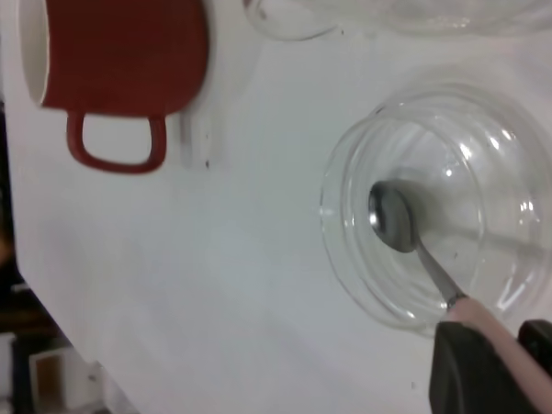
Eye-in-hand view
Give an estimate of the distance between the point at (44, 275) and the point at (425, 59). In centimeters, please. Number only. 68.3
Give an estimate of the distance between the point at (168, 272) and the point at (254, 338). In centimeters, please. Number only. 11.5
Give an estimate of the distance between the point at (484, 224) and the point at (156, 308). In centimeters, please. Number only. 30.8
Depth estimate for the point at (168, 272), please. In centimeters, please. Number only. 40.9
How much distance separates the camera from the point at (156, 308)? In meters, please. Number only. 0.437
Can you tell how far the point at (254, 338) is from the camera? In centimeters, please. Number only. 31.9
